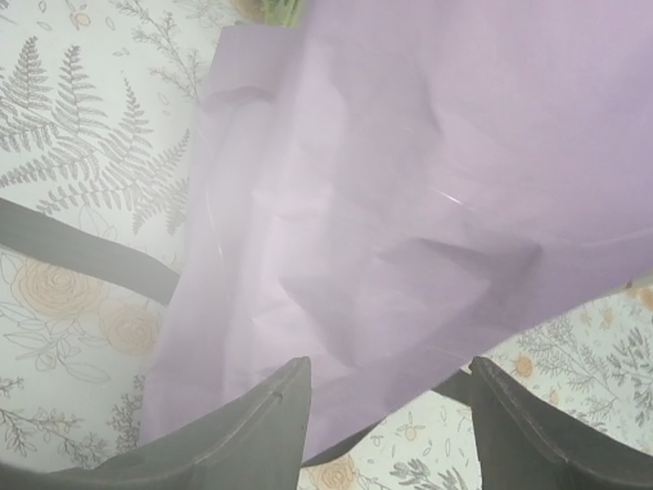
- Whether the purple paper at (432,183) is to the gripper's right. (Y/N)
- Y
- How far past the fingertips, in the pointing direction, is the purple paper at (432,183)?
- 6.5cm
